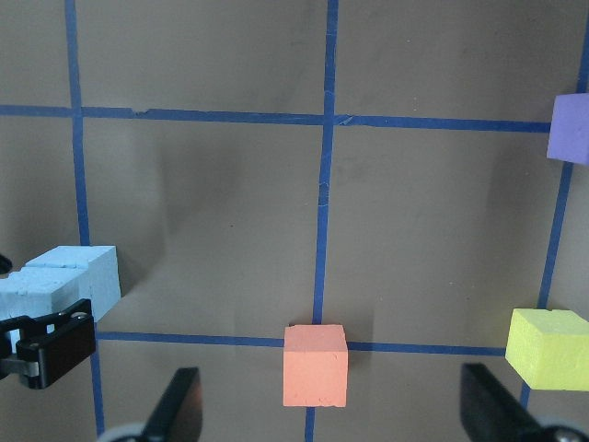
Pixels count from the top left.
- How far back from the lens is point <270, 166>? (in cm) No need to be exact.
= 42
- In the actual world, point <254, 310> is how far from point <297, 189>? (in cm) No need to be exact.
= 14
- Guess how far point <254, 310> is from the lens. (in cm) No need to be exact.
= 46
- point <421, 245> further than 100 cm from cam
True or false?
= False
